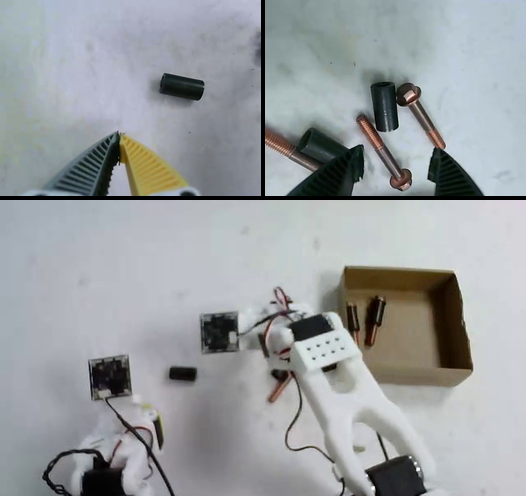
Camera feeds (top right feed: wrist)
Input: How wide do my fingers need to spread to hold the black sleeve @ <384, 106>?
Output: ~1.7 centimetres.
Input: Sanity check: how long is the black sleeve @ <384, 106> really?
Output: ~3.6 centimetres.
